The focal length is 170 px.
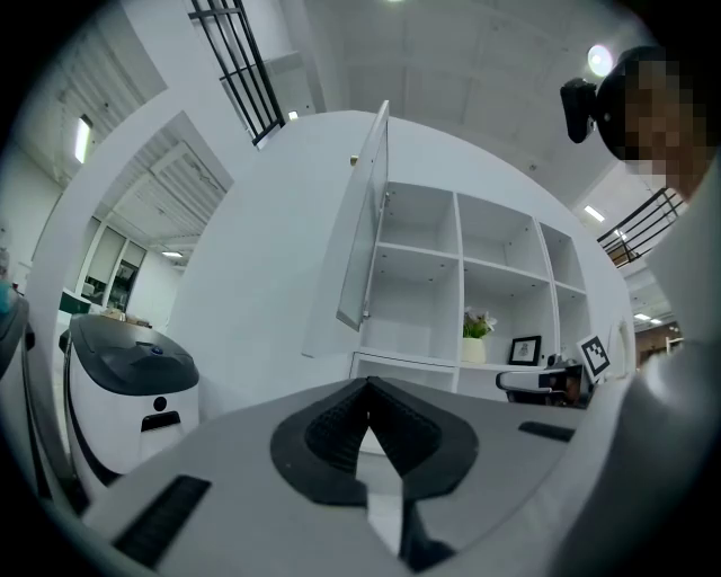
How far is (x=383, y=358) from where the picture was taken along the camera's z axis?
16.37 inches

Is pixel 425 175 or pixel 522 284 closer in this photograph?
pixel 522 284

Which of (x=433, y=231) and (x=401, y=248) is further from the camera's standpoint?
(x=433, y=231)

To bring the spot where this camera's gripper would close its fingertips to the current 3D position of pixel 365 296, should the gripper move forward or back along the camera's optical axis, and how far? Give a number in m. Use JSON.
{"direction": "forward", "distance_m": 0.322}

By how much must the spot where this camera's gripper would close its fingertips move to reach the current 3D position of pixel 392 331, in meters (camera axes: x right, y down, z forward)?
(0.107, 0.114, 0.555)

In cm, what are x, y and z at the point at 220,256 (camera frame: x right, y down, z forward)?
(-91.3, -21.5, 88.4)

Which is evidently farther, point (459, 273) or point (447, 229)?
point (447, 229)

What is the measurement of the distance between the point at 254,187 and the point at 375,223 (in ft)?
4.03

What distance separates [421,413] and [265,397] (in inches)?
32.86

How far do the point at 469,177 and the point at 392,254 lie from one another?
103.1cm

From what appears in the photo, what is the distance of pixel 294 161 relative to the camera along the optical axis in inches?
43.37

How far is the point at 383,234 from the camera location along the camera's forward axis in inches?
31.44

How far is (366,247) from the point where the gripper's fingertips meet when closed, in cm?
30.0

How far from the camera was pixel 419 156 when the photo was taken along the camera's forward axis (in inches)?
41.59

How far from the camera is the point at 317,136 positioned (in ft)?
4.03

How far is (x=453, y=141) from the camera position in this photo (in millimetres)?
1154

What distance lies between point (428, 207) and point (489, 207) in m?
0.27

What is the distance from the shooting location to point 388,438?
8.2cm

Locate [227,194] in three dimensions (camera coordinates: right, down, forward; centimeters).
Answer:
(-115.7, -81.2, 109.7)

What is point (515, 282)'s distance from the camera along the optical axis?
523mm

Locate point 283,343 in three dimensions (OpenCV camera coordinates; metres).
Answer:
(-0.354, 0.234, 0.691)

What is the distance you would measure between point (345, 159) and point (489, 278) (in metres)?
1.19

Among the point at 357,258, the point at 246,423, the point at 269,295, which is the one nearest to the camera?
the point at 246,423

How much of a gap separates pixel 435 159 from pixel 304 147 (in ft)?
3.57

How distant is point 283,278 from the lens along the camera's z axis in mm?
786

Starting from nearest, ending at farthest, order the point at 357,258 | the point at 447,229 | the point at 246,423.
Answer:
the point at 246,423 → the point at 357,258 → the point at 447,229

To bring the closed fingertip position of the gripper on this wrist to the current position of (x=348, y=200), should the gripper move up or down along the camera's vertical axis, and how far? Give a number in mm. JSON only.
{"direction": "up", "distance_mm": 173}
